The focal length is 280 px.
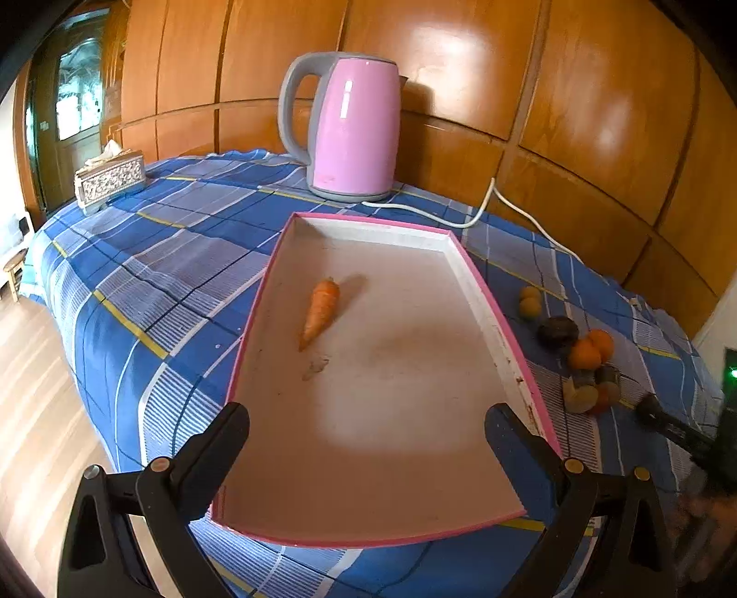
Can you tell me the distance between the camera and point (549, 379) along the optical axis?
21.8cm

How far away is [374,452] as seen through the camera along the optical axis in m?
0.149

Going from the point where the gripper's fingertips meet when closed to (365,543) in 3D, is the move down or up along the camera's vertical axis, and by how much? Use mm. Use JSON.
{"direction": "down", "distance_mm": 58}

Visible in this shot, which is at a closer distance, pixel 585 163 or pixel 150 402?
pixel 150 402

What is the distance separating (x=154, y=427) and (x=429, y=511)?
185 mm

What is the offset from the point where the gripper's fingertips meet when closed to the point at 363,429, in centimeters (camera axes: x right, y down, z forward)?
(-0.1, 2.9, 2.8)

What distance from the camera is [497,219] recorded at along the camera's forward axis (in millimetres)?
475

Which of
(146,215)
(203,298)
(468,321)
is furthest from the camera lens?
(146,215)

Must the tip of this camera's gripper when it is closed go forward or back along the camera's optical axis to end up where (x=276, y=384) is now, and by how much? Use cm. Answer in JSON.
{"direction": "forward", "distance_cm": 4.1}

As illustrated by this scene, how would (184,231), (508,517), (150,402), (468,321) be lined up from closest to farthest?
(508,517), (150,402), (468,321), (184,231)

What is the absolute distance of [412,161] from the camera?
1.678 ft

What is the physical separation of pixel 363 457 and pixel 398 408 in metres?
0.041

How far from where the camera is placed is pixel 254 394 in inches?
6.42

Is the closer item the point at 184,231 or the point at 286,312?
the point at 286,312

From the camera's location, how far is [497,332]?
0.214 metres

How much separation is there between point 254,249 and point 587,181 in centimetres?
60.1

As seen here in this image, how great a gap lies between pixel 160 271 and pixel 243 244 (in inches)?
3.96

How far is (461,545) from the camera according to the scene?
116mm

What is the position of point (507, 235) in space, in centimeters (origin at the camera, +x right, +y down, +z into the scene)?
(25.1, -15.2, 44.2)

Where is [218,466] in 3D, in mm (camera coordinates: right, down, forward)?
(-48, 48, 74)

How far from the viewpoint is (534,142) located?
0.387m

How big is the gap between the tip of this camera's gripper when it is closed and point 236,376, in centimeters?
7.2

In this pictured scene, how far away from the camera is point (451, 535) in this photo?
97 millimetres

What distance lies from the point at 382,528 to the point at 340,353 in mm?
120

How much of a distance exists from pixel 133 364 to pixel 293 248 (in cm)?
19.4

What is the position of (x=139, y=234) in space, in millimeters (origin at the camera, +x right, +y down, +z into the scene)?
(-323, -123, 294)

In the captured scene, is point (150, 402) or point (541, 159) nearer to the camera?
point (150, 402)
